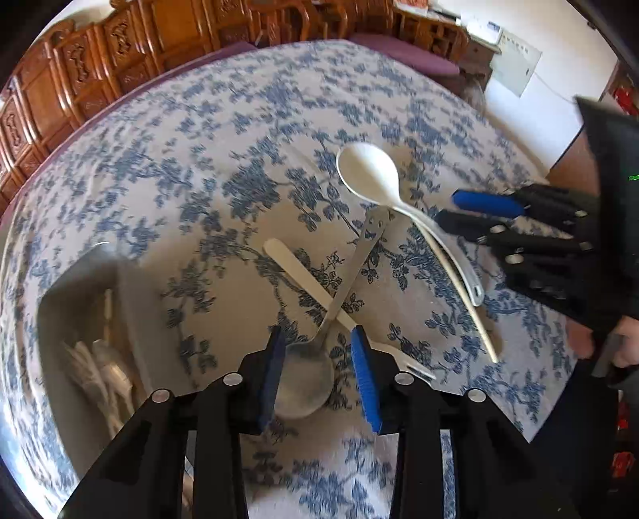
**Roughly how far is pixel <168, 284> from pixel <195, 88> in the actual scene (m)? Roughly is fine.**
0.38 m

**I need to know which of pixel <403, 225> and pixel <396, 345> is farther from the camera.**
pixel <403, 225>

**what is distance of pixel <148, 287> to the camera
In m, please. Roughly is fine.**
0.15 m

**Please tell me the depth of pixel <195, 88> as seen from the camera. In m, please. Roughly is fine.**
0.31 m

